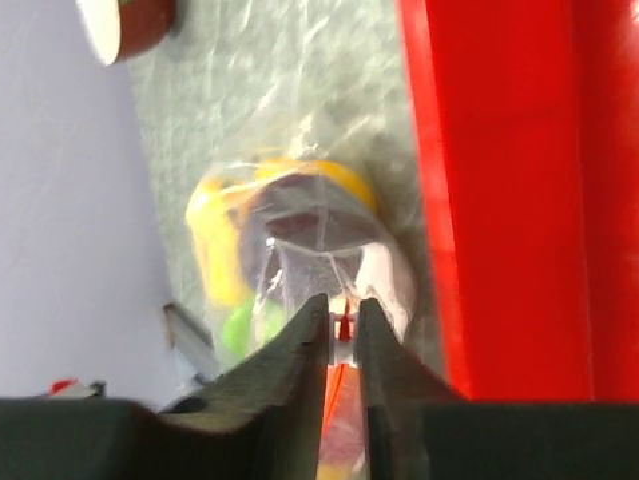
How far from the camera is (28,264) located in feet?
2.278

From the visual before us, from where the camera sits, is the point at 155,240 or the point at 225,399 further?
the point at 155,240

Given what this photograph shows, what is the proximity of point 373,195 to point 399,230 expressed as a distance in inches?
1.13

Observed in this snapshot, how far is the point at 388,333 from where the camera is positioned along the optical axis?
0.363 ft

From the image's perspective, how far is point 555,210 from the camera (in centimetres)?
20.9

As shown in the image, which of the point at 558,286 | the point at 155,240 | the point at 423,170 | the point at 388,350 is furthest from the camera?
the point at 155,240

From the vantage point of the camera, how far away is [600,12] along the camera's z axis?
0.623 ft

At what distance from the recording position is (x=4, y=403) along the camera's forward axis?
3.6cm

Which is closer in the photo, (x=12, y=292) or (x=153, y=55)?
(x=153, y=55)

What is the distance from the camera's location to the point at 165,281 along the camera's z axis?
31.77 inches

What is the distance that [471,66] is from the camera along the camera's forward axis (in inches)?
6.95

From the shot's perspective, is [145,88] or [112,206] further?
[112,206]

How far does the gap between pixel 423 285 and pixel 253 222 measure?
11.5cm

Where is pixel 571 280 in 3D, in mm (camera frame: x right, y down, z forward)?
(109, 17, 219)

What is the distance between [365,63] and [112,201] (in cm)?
52.1

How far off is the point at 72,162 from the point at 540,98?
636 mm

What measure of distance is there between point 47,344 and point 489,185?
71.3cm

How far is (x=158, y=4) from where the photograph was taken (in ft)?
1.567

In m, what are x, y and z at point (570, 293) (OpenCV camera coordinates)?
(0.109, 0.023, 0.220)

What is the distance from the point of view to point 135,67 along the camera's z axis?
2.116ft

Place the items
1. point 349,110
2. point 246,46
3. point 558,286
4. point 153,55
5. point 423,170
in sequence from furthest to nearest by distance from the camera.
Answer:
1. point 153,55
2. point 246,46
3. point 349,110
4. point 558,286
5. point 423,170

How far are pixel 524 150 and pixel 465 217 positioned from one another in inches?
1.50

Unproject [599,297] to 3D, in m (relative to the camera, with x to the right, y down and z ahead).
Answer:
(0.123, 0.025, 0.221)
